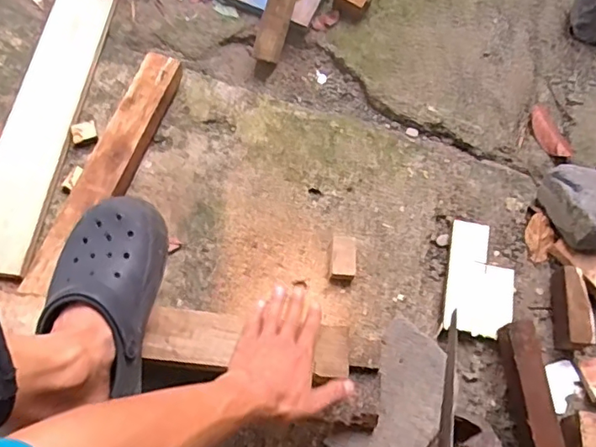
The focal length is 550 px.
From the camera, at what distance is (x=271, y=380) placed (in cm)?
52.5

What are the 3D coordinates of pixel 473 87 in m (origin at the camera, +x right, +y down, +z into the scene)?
(0.324, -0.251, 1.010)

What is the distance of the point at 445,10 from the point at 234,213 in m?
0.600

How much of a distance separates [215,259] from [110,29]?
48.4 cm

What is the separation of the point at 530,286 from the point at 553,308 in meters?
0.047

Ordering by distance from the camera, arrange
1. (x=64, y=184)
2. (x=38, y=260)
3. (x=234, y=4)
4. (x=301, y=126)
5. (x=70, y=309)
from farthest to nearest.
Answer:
(x=234, y=4) > (x=301, y=126) > (x=64, y=184) > (x=38, y=260) > (x=70, y=309)

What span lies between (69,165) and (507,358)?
2.378 feet

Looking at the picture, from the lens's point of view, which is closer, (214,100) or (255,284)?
(255,284)

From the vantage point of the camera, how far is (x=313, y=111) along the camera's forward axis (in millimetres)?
968

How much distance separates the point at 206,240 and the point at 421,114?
443 millimetres

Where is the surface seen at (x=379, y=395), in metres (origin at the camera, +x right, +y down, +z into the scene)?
(0.100, 0.212, 0.674)

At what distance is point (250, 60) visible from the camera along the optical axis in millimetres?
1022

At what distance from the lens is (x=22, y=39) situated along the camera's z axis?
977mm

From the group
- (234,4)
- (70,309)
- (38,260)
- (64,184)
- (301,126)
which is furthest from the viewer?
(234,4)

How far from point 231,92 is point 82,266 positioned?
47.2cm

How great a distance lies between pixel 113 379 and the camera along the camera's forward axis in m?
0.562

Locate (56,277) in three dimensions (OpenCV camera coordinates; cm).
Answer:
(-26.9, 6.1, 61.1)

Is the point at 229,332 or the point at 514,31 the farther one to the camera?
the point at 514,31

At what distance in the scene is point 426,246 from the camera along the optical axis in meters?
0.869

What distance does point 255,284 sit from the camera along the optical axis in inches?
32.43

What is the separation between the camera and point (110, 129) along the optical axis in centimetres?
86.1

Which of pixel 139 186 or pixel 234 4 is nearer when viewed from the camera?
pixel 139 186

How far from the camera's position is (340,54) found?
1.027 meters
